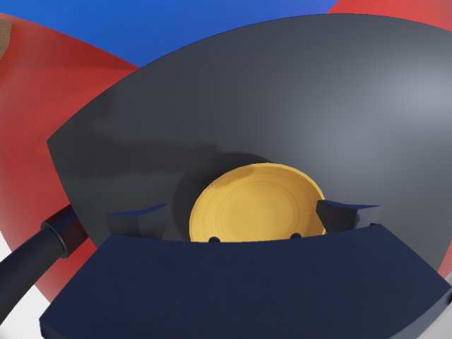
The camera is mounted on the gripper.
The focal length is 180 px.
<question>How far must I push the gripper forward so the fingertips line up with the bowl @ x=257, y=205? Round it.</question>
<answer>around 3 in</answer>
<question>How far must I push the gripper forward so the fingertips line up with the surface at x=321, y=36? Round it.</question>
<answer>around 3 in</answer>
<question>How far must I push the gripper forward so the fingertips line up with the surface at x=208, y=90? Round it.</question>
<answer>around 3 in</answer>
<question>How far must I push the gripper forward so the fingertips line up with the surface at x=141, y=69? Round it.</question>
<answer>around 3 in</answer>
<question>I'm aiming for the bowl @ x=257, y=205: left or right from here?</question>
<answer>right</answer>
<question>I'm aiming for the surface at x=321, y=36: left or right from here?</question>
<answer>right</answer>
